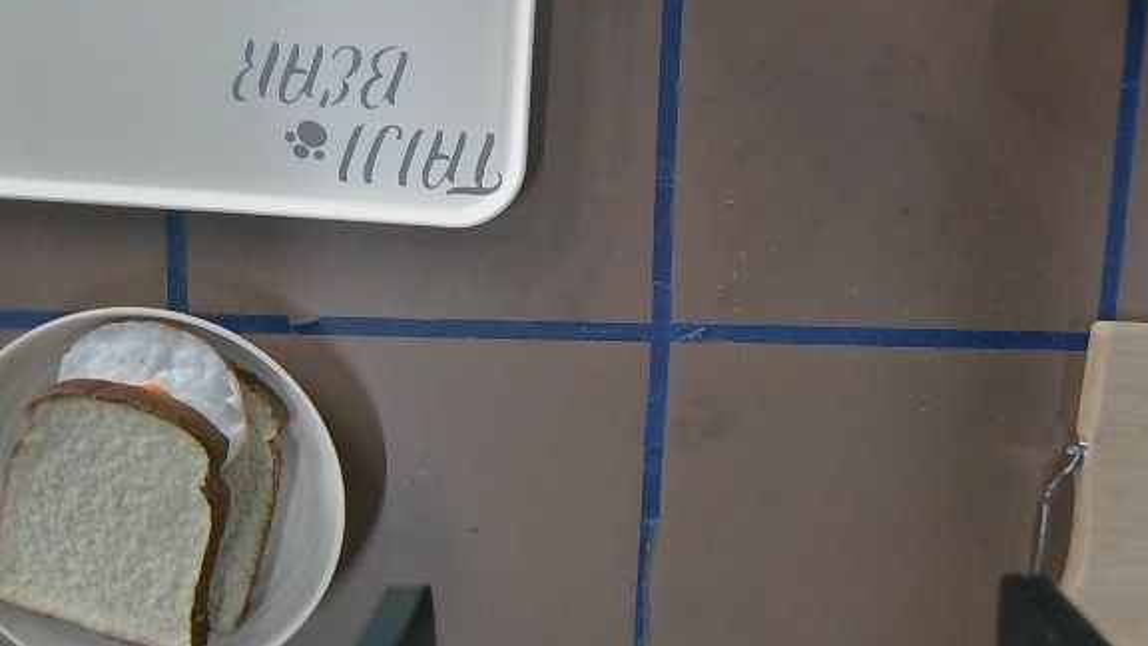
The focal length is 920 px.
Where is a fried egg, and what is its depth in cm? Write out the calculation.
Pixel: (152, 355)
Opposite edges: (85, 336), (244, 414)
Apparent span = √((244 − 85)² + (414 − 336)²) = 177 px
Actual span ≈ 8.4 cm
Distance from the camera = focal length × actual span ÷ apparent span = 920 × 8.4 ÷ 177 = 43.7 cm
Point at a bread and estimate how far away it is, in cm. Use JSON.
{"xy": [112, 507], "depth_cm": 44.0}
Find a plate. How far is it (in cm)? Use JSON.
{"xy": [303, 547], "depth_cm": 47.5}
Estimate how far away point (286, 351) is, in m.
0.469
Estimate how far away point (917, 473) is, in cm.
49.2
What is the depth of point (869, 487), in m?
0.492
